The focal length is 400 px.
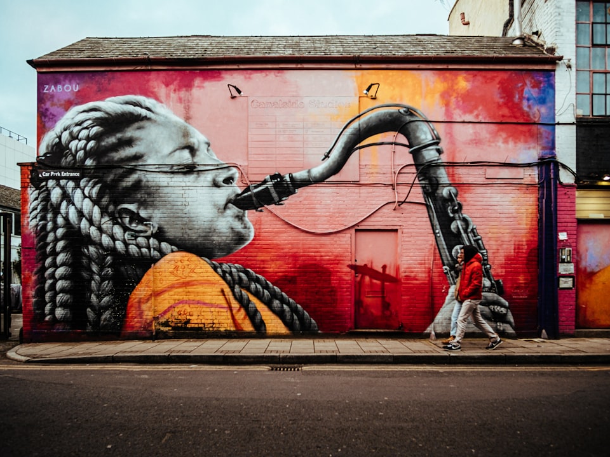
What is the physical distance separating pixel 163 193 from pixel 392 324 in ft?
19.3

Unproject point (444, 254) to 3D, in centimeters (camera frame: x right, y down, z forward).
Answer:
(311, 59, 886)

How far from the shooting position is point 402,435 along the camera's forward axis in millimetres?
3967

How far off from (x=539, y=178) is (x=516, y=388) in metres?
5.29

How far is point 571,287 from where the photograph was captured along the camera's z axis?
28.7 feet

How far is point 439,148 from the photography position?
896 cm

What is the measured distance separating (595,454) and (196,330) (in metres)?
7.20

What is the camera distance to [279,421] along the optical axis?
170 inches

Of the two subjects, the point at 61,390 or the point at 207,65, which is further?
the point at 207,65

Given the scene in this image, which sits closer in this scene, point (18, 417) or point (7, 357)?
point (18, 417)

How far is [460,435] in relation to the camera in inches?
156

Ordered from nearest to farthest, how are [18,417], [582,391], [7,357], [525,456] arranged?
[525,456] → [18,417] → [582,391] → [7,357]

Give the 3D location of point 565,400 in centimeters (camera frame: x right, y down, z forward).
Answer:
(324, 215, 497)

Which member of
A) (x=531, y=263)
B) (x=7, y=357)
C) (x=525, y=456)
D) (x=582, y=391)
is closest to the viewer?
(x=525, y=456)

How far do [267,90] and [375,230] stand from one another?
4.01 metres

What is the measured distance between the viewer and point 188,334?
344 inches

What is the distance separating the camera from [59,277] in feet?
29.0

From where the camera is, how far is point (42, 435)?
13.0ft

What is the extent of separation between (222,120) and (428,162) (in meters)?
4.76

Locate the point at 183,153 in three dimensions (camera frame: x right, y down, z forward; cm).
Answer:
(-276, -170, 895)

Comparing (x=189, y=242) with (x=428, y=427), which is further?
(x=189, y=242)

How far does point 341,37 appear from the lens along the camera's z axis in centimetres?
1070

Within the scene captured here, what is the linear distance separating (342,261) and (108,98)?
6504 mm
